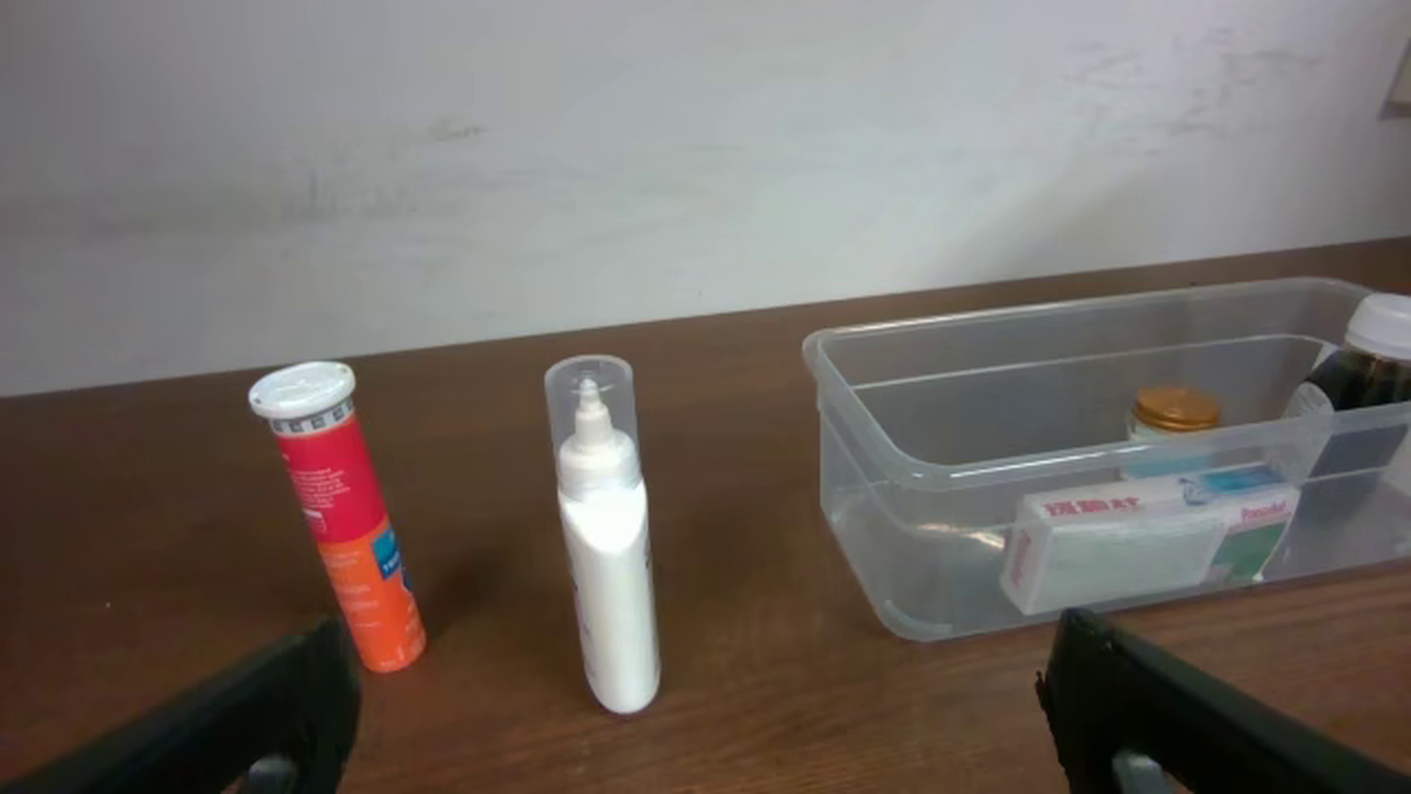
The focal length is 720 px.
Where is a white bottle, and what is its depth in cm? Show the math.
Pixel: (600, 473)
Endpoints: (567, 540), (646, 531)
Apparent size = sqrt((646 - 567)^2 + (540 - 531)^2) = 80 px
True size ≈ 2.7 cm
Depth = focal length * true size / apparent size = 720 * 2.7 / 80 = 24.3 cm
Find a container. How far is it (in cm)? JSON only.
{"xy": [973, 400], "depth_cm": 39.5}
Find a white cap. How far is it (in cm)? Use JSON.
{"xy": [1379, 329], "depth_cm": 33.3}
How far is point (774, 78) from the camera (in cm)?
56.7
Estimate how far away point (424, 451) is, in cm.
47.1
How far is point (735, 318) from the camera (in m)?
0.642
